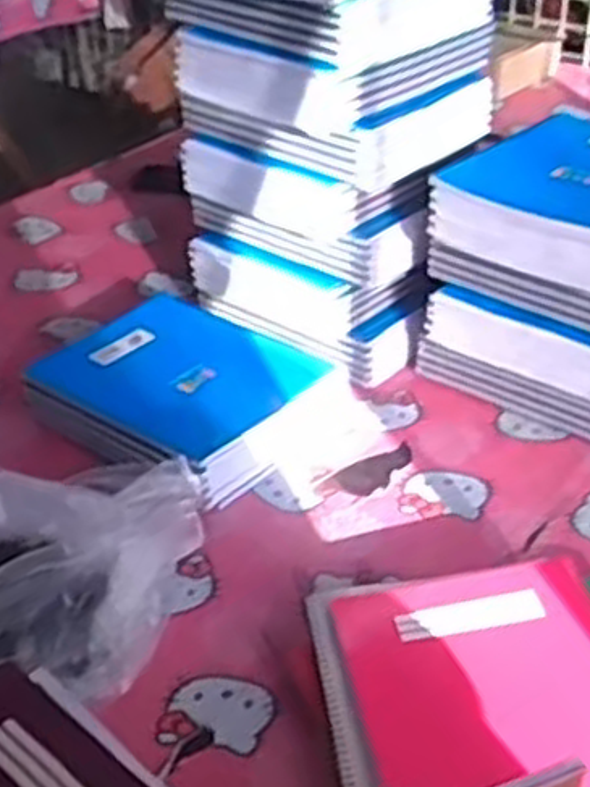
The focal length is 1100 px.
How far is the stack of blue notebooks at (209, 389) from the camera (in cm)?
111.8
